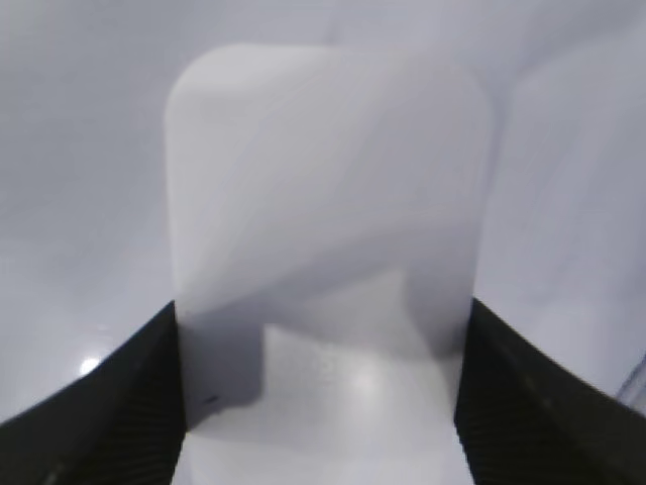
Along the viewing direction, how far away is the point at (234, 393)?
approximately 10.7 centimetres
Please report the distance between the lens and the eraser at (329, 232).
approximately 9.6 centimetres
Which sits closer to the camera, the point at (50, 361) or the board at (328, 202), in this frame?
the board at (328, 202)
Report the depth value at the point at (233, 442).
approximately 11.3 centimetres
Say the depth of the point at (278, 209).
approximately 9.5 centimetres
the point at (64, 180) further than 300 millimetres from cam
no
